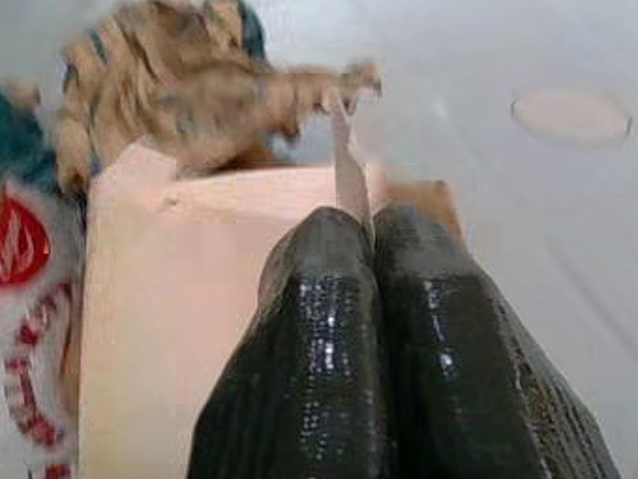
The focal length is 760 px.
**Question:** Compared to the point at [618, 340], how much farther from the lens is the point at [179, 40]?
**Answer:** about 5.8 cm

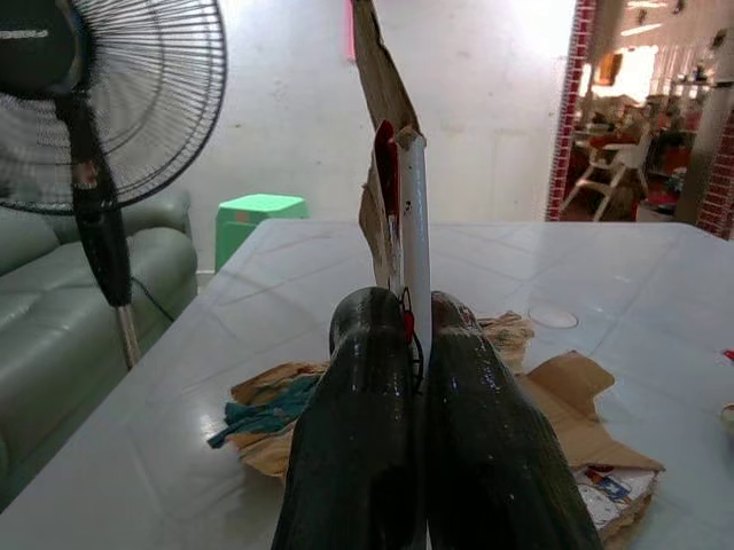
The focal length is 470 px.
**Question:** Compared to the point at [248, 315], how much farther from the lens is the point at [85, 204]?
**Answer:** about 20.5 cm

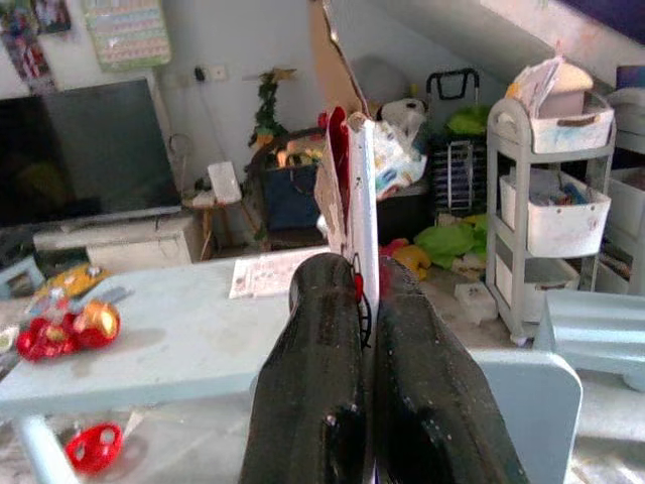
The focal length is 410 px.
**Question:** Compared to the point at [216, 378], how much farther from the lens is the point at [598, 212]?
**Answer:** about 36.3 cm

